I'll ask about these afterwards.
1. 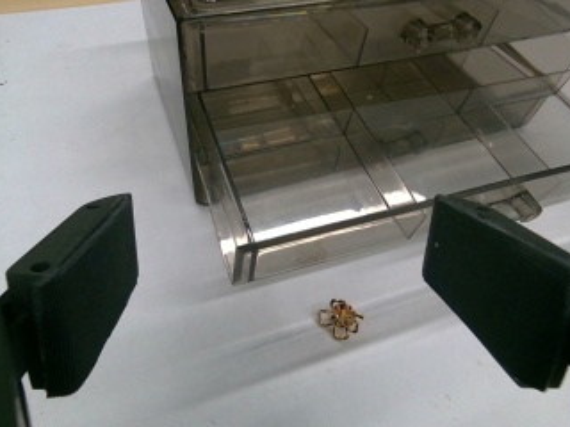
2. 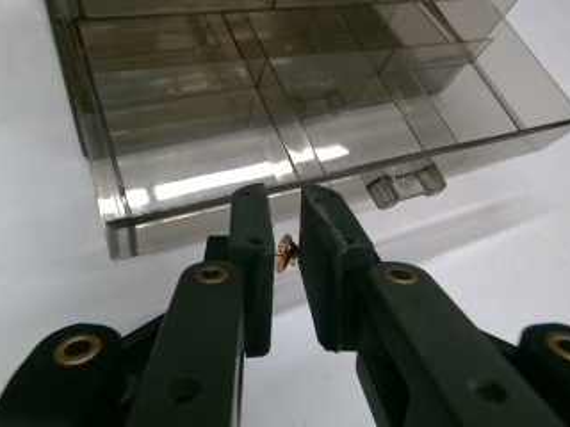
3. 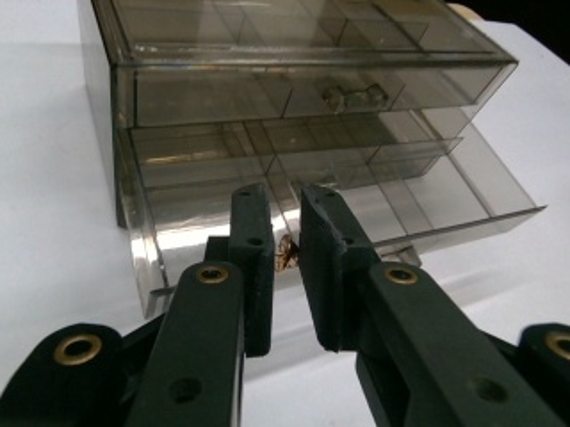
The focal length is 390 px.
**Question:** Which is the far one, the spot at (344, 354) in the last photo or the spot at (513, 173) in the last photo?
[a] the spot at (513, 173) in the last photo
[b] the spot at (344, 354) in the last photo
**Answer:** a

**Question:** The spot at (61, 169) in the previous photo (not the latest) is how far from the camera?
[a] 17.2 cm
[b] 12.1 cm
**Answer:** a

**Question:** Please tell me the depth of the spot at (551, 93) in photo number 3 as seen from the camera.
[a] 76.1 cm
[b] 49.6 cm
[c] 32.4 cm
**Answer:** b

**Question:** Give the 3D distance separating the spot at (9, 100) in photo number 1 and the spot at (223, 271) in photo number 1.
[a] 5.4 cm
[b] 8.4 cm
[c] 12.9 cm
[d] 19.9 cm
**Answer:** d

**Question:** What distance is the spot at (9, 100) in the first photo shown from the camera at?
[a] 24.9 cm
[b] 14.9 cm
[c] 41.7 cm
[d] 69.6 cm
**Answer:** a

